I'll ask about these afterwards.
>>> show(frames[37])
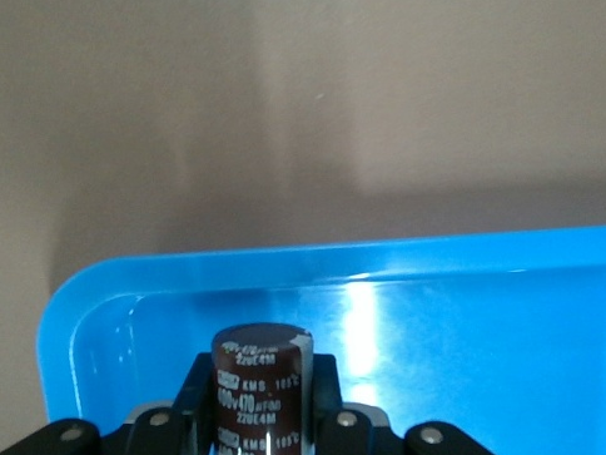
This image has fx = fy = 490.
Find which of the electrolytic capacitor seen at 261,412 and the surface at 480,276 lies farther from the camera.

surface at 480,276

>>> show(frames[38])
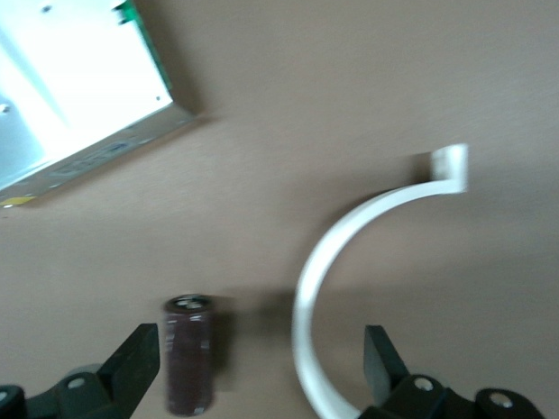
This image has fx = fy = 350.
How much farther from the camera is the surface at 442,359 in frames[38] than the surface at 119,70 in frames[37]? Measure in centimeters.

2.9

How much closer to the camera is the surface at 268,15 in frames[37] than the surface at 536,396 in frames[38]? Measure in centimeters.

2.9

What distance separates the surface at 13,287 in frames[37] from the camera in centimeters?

19.7

